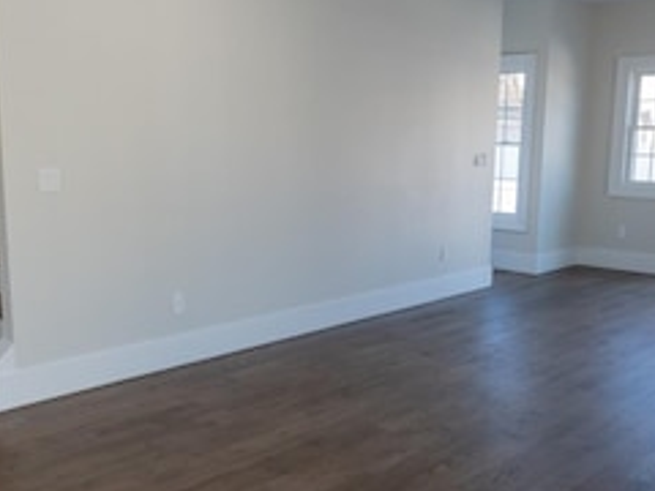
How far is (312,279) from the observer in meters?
5.58

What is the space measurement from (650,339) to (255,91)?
328 cm

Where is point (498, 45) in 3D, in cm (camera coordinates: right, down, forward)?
(148, -176, 689)

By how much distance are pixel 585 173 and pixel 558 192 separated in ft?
1.59

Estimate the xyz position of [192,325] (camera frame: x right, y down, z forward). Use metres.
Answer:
(-0.87, 0.52, 4.85)

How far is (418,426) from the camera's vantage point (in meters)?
3.88

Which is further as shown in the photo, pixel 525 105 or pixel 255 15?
pixel 525 105

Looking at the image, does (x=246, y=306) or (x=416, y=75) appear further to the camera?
(x=416, y=75)

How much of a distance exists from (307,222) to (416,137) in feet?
4.42

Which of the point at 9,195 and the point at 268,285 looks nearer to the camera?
the point at 9,195

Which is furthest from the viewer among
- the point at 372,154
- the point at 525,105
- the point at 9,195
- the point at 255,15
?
the point at 525,105

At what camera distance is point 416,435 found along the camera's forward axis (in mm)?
3774

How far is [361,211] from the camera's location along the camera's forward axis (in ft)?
19.3

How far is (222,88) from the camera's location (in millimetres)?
4818

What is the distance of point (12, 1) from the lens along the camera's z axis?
3809mm

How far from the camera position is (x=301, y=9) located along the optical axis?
17.1 ft

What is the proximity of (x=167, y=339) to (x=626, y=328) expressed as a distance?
11.2ft

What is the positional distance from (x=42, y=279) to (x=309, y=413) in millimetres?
1605

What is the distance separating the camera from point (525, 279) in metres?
7.64

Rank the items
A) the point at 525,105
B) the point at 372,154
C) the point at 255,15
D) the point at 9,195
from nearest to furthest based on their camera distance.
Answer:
the point at 9,195 → the point at 255,15 → the point at 372,154 → the point at 525,105

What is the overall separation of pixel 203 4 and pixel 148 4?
393mm

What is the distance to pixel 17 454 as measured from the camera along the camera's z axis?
3453 mm

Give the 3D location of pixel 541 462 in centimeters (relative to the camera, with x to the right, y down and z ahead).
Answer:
(96, 99, 348)
